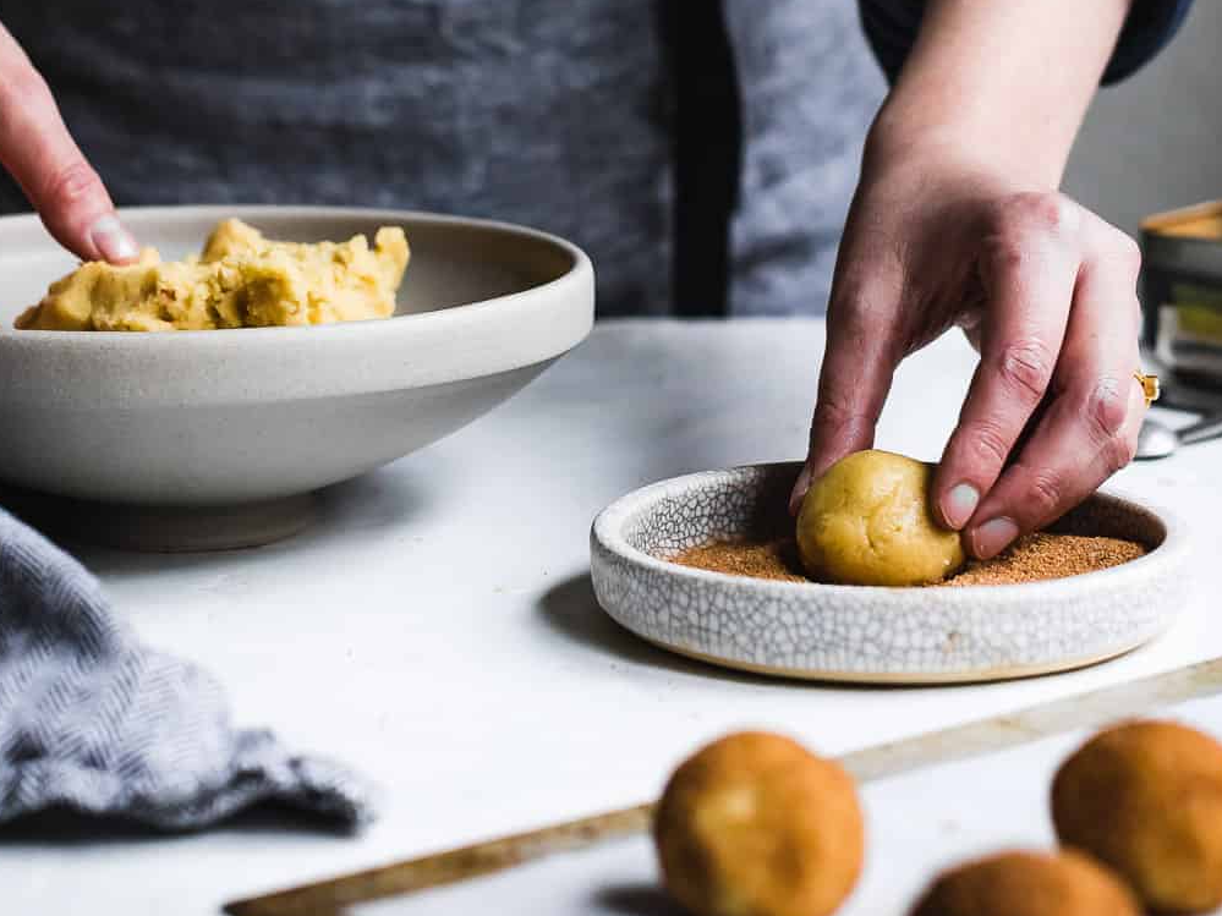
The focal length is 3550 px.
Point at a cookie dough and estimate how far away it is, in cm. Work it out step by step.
Pixel: (233, 284)
Edges: (18, 321), (405, 265)
Size in the image = √((405 - 18)² + (321 - 265)²) = 391 px
Physical size ≈ 9.4 cm
Distance from the camera = focal length × physical size / size in the image = 3550 × 9.4 / 391 = 85.3 cm
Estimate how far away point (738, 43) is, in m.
1.245
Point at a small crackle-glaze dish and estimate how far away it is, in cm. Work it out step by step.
Pixel: (871, 612)
Edges: (593, 575), (1172, 616)
Size in the image = √((1172 - 593)² + (616 - 575)²) = 580 px
Physical size ≈ 12.5 cm
Distance from the camera = focal length × physical size / size in the image = 3550 × 12.5 / 580 = 76.5 cm
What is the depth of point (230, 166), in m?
1.203
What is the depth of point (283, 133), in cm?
119.6
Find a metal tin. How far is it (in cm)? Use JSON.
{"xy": [1210, 291], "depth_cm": 101.9}
